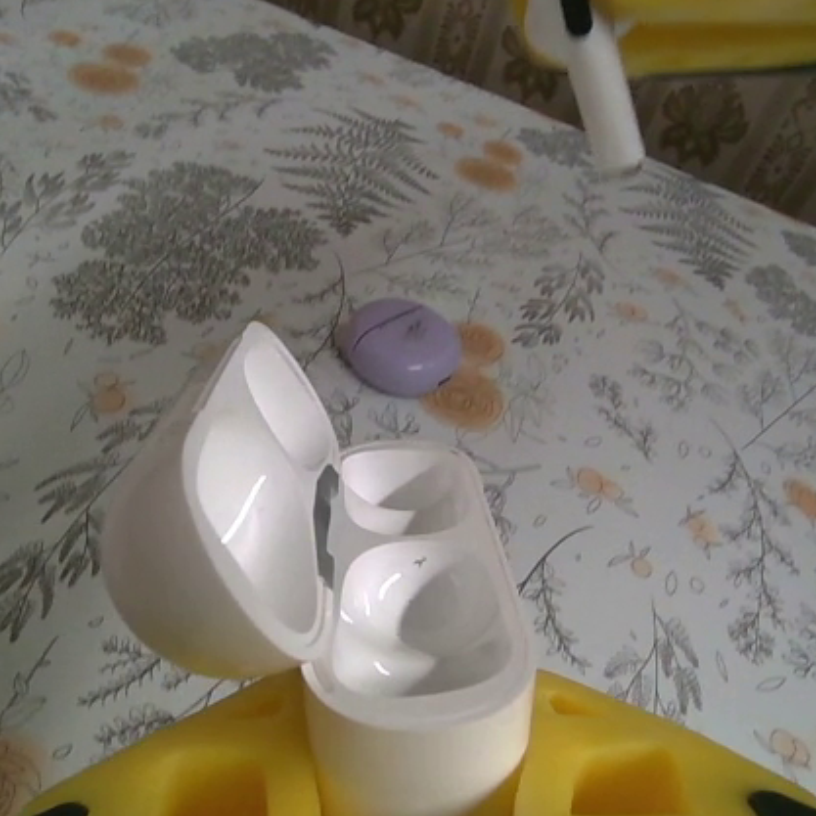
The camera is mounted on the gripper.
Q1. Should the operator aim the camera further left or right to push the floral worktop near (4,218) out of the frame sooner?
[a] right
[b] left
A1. [a] right

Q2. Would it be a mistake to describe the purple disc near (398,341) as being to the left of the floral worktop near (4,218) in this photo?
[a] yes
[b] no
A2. [a] yes

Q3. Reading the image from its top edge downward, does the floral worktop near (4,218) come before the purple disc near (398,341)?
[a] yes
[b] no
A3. [a] yes

